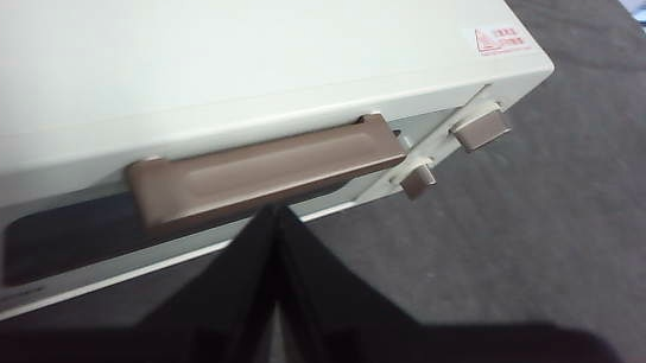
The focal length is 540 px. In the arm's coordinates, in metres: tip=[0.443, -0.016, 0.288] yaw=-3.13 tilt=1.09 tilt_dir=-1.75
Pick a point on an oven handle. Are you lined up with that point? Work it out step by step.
Oven handle: at (266, 170)
Where the gripper would land if lowered straight down: (208, 333)
Error right in the image ≈ 0.023 m
Error up in the image ≈ 0.073 m
Image right, in the arm's axes = (cos(yaw), sin(yaw)) = (cos(-3.13), sin(-3.13)) = (-1.000, -0.012)
Image up, in the arm's axes = (-sin(yaw), cos(yaw)) = (0.012, -1.000)
Move = error right * image right + error up * image up = 0.023 * (-1.000, -0.012) + 0.073 * (0.012, -1.000) = (-0.022, -0.073) m
New position = tip + move = (0.443, -0.016) + (-0.022, -0.073) = (0.421, -0.089) m
Distance to move = sqrt((-0.022)^2 + (-0.073)^2) = 0.076 m
Lined up (within 0.02 m)? 0.076 >= 0.02, so no
